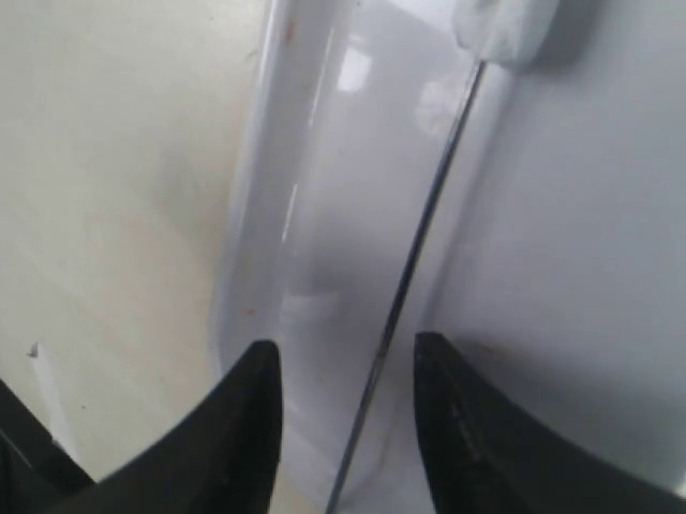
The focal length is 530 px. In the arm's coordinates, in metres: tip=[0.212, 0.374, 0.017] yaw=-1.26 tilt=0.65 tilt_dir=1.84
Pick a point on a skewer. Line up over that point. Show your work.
Skewer: pixel (408, 268)
Spot straight below the gripper: (402, 341)
Gap right in the image ≈ 0.000 m
Gap up in the image ≈ 0.020 m
Image right, in the arm's axes = (cos(yaw), sin(yaw)) = (cos(-1.26), sin(-1.26)) = (0.306, -0.952)
Image up, in the arm's axes = (-sin(yaw), cos(yaw)) = (0.952, 0.306)
Move = gap right × image right + gap up × image up = 0.000 × (0.306, -0.952) + 0.020 × (0.952, 0.306) = (0.019, 0.006) m
Goal = tip + move = (0.212, 0.374) + (0.019, 0.006) = (0.231, 0.380) m
Length of the move = √(0.019² + 0.006²) = 0.01992 m
Lined up before moving (within 0.02 m)? 0.01992 < 0.02, so yes
